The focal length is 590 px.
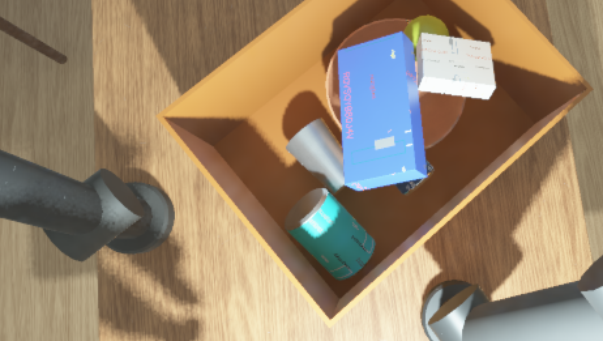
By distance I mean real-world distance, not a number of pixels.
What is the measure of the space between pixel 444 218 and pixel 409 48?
0.213 meters

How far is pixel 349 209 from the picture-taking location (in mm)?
864

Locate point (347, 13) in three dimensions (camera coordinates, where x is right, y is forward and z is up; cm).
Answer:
(6.4, 80.0, 21.7)

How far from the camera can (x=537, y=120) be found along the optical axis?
2.728 ft

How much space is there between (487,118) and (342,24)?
260 mm

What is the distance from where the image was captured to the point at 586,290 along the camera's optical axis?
1.282 feet

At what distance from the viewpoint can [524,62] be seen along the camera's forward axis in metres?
0.728

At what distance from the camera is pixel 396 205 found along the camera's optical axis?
0.857m

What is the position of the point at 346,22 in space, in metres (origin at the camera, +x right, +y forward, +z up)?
(0.064, 0.829, 0.212)

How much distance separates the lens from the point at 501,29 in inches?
28.18

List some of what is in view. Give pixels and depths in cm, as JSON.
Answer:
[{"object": "cup", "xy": [320, 154], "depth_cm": 81.4}, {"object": "can", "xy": [330, 234], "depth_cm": 76.9}, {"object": "box", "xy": [454, 65], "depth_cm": 70.5}]

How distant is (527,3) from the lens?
871mm

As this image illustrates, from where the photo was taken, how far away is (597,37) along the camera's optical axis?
165.3cm
